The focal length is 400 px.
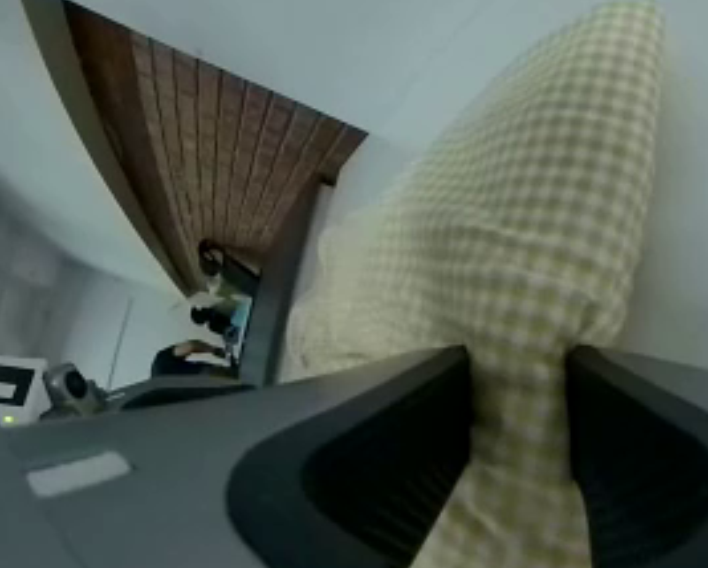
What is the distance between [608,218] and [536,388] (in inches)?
2.17

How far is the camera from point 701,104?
0.089 meters

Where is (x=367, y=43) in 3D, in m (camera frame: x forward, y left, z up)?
(0.394, 0.002, 0.254)

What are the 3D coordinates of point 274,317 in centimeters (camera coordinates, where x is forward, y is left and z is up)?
(125.4, 22.7, -9.7)

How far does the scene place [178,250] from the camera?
122.78 inches

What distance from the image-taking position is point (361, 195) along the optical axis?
1.761ft

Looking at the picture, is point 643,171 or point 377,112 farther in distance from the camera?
point 377,112

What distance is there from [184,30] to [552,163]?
522 mm

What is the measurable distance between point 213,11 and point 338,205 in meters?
0.336

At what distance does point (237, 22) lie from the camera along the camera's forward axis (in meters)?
0.416

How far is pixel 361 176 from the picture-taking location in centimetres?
56.9

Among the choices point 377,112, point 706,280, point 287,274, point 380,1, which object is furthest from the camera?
point 287,274

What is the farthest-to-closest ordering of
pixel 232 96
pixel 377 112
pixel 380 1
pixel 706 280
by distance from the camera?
1. pixel 232 96
2. pixel 377 112
3. pixel 380 1
4. pixel 706 280

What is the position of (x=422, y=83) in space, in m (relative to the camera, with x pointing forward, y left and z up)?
(0.415, -0.067, 0.223)

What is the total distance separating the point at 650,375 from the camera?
0.078 meters

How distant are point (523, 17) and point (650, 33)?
0.600 feet

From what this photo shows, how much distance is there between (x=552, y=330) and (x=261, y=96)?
0.963m

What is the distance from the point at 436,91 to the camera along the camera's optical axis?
0.368 meters

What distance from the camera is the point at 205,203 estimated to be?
6.003 feet

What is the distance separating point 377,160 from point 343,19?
0.186 meters

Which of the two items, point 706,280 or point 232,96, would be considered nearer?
point 706,280

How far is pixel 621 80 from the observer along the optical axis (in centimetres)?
9.5

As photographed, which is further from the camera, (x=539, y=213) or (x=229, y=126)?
(x=229, y=126)
